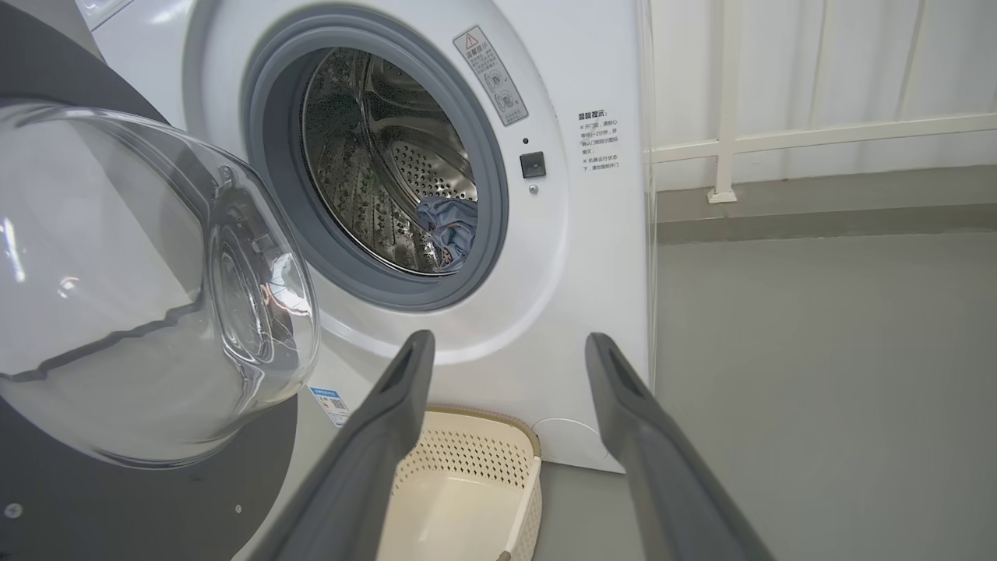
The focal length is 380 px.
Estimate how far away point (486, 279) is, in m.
0.431
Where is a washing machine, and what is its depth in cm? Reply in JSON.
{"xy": [592, 258], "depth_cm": 35.0}
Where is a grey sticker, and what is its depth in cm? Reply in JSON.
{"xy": [491, 75], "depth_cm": 31.2}
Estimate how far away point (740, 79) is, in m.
0.877
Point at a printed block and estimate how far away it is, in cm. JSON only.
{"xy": [598, 141], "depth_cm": 29.6}
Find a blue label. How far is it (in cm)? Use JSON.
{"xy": [331, 404], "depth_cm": 66.2}
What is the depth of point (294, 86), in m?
0.412
